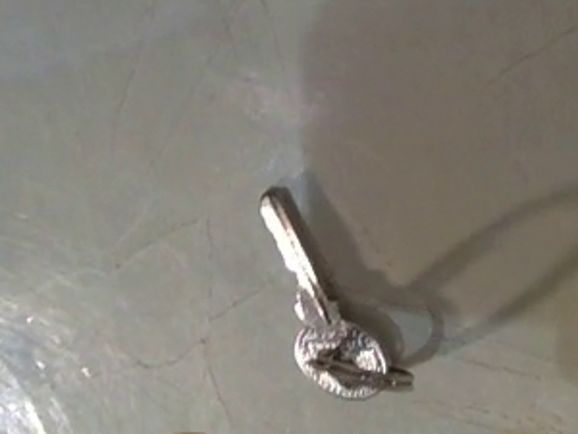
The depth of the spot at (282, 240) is 4.3 in.
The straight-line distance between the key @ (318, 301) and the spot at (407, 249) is 0.7 in.
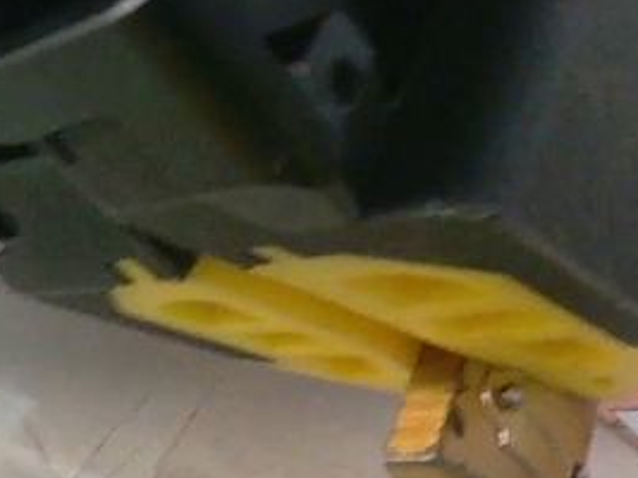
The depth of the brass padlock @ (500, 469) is 3.8 in.
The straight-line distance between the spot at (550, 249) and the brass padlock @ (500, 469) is 1.6 in.
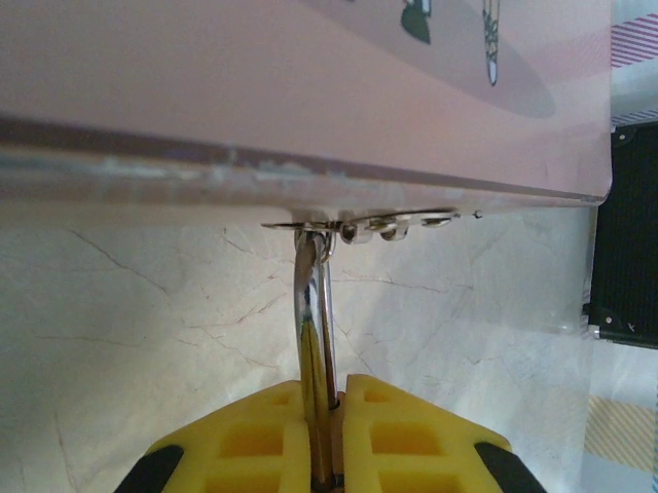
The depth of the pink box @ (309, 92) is 1.8 in.
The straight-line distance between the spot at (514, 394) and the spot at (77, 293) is 13.7 in.
